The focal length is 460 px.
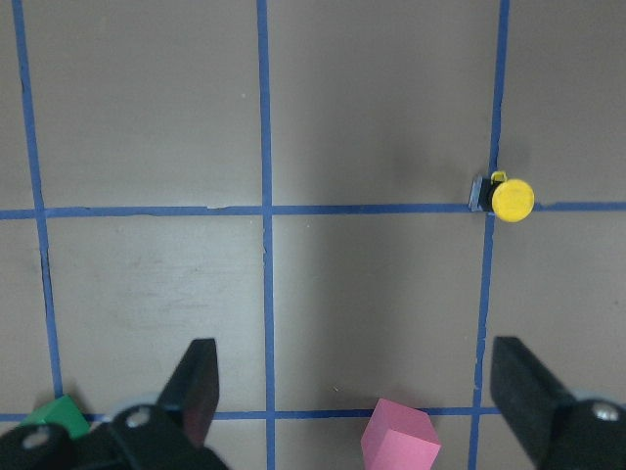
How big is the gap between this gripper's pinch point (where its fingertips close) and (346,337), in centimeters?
36.2

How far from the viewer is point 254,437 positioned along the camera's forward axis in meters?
0.532

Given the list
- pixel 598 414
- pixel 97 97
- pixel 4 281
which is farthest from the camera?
pixel 4 281

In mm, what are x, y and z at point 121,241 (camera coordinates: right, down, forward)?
(-212, 8, 487)

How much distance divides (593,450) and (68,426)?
551mm

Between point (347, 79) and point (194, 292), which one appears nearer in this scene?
point (347, 79)

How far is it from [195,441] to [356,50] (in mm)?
423

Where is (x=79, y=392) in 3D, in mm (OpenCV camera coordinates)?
(-273, 179, 516)

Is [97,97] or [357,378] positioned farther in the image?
[357,378]

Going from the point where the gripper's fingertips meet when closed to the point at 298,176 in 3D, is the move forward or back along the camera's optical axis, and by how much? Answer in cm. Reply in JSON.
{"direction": "forward", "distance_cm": 32.0}

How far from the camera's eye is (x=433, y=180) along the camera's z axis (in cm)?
48.3

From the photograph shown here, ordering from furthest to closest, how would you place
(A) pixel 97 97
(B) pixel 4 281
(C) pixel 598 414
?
1. (B) pixel 4 281
2. (A) pixel 97 97
3. (C) pixel 598 414

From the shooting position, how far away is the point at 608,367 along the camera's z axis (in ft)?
1.731

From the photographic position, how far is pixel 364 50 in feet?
1.503

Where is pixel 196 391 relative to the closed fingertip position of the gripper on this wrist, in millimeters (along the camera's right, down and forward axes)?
(-44, 3, -40)

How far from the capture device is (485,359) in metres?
0.521

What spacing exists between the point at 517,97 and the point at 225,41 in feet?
0.991

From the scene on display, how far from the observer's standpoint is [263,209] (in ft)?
1.590

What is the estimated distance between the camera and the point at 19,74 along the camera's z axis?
454 mm

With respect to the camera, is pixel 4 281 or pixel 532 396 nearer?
pixel 532 396

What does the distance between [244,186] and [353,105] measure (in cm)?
14.1

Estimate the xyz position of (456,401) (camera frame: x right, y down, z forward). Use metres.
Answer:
(0.157, 0.195, 0.529)

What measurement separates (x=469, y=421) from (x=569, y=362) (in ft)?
0.439

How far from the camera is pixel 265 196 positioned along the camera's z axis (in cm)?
48.2

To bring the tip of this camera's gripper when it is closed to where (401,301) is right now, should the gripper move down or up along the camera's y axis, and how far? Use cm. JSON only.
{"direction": "down", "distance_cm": 3.6}

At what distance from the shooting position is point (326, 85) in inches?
18.25

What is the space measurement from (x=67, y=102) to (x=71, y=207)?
0.106 metres
